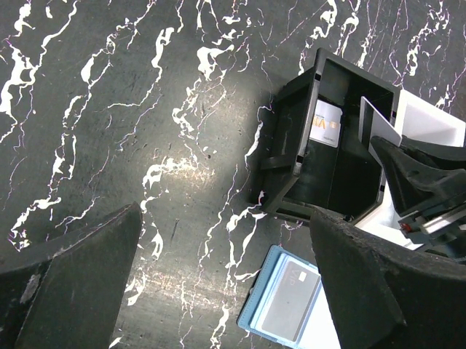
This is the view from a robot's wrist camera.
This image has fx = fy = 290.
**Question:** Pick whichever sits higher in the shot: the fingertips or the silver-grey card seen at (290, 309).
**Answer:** the fingertips

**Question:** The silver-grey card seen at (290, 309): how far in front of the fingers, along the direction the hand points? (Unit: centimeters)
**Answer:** 1.7 centimeters

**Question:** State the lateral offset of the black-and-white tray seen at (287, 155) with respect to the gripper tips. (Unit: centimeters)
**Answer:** 6.2 centimeters right

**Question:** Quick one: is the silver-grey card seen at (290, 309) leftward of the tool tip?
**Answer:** no

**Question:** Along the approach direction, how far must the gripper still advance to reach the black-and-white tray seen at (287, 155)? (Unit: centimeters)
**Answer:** 12.3 centimeters

